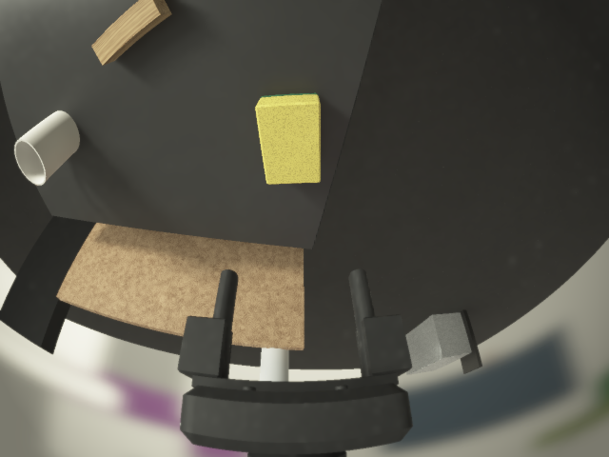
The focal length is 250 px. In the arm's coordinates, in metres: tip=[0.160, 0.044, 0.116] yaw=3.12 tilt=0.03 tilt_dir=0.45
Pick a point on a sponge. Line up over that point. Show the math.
Sponge: at (290, 137)
Going straight down, the gripper lands at: (297, 139)
Error right in the image ≈ -0.007 m
Error up in the image ≈ 0.003 m
Image right, in the arm's axes = (cos(yaw), sin(yaw)) = (cos(3.12), sin(3.12)) = (-1.000, 0.022)
Image up, in the arm's axes = (-sin(yaw), cos(yaw)) = (-0.022, -1.000)
Move = error right × image right + error up × image up = -0.007 × (-1.000, 0.022) + 0.003 × (-0.022, -1.000) = (0.007, -0.003) m
Goal = tip + move = (0.160, 0.044) + (0.007, -0.003) = (0.167, 0.041) m
Length of the move = √(0.007² + (-0.003)²) = 0.008 m
Already lined up (within 0.02 m)? 0.008 < 0.02, so yes
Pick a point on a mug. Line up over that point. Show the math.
Mug: at (49, 147)
Going straight down, the gripper lands at: (297, 139)
Error right in the image ≈ -0.344 m
Error up in the image ≈ 0.044 m, after correcting for the viewing angle (in raw pixels, the point is below the landing spot)
Image right, in the arm's axes = (cos(yaw), sin(yaw)) = (cos(3.12), sin(3.12)) = (-1.000, 0.022)
Image up, in the arm's axes = (-sin(yaw), cos(yaw)) = (-0.022, -1.000)
Move = error right × image right + error up × image up = -0.344 × (-1.000, 0.022) + 0.044 × (-0.022, -1.000) = (0.343, -0.052) m
Goal = tip + move = (0.160, 0.044) + (0.343, -0.052) = (0.503, -0.008) m
Length of the move = √(0.343² + (-0.052)²) = 0.347 m
Already lined up (within 0.02 m)? 0.347 ≥ 0.02, so no
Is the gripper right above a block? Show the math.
Block: at (129, 29)
Going straight down, the gripper lands at: (297, 139)
Error right in the image ≈ -0.179 m
Error up in the image ≈ 0.147 m
Image right, in the arm's axes = (cos(yaw), sin(yaw)) = (cos(3.12), sin(3.12)) = (-1.000, 0.022)
Image up, in the arm's axes = (-sin(yaw), cos(yaw)) = (-0.022, -1.000)
Move = error right × image right + error up × image up = -0.179 × (-1.000, 0.022) + 0.147 × (-0.022, -1.000) = (0.176, -0.151) m
Goal = tip + move = (0.160, 0.044) + (0.176, -0.151) = (0.336, -0.107) m
Length of the move = √(0.176² + (-0.151)²) = 0.232 m
Lined up (within 0.02 m)? 0.232 ≥ 0.02, so no
